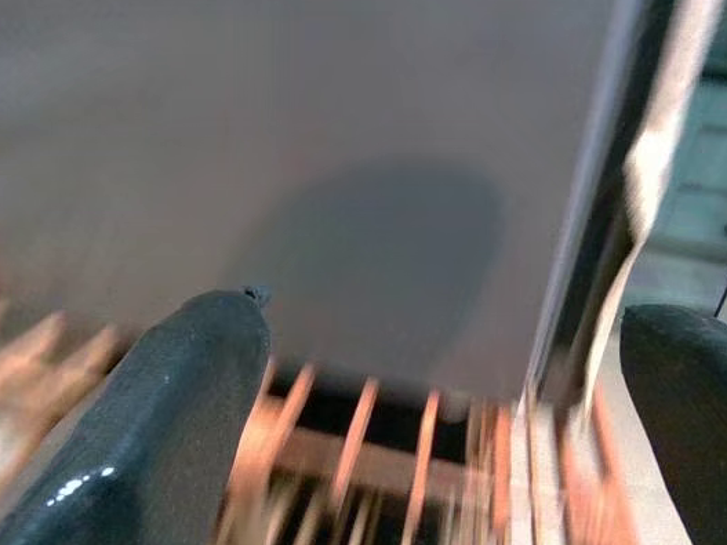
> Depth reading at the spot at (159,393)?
Close to 6.6 cm.
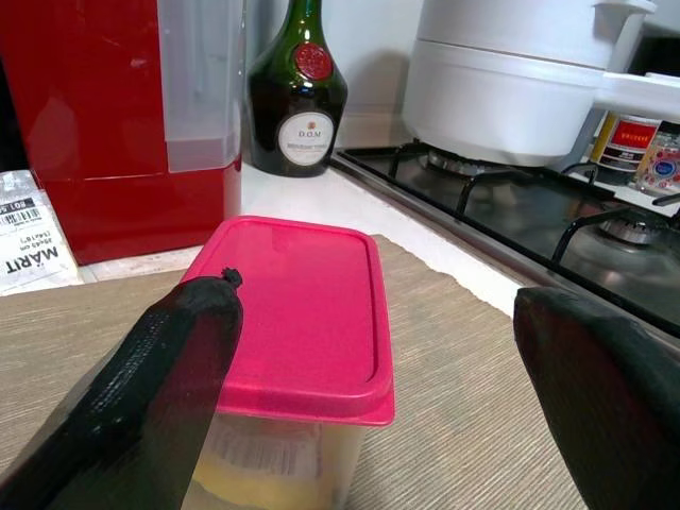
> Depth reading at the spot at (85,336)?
Close to 20.1 cm.
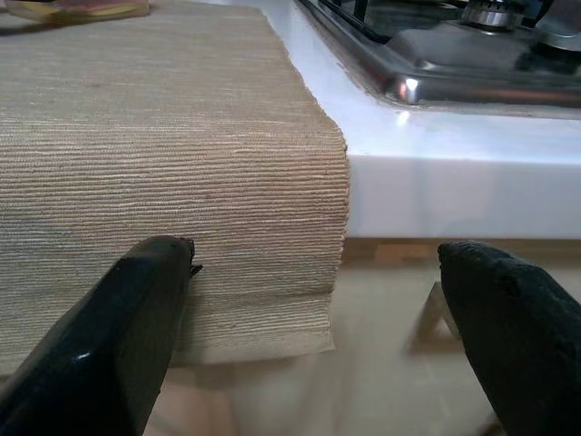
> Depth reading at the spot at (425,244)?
Close to 16.7 cm.
